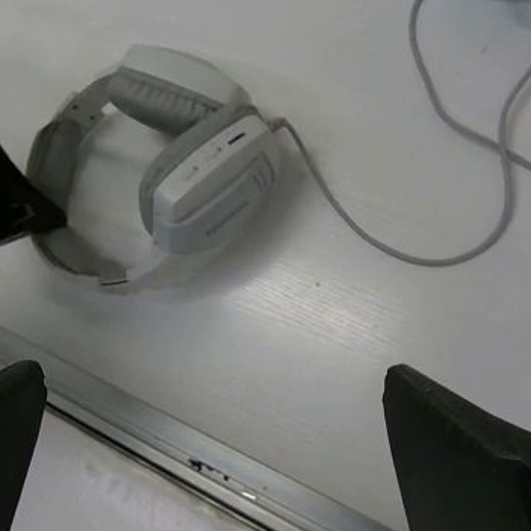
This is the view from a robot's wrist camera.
Input: Where should a text box go to avoid covering the earcup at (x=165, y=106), left or right?
Output: Right.
Input: Which side of the image centre has room free of the earcup, left or right?
Output: Right.
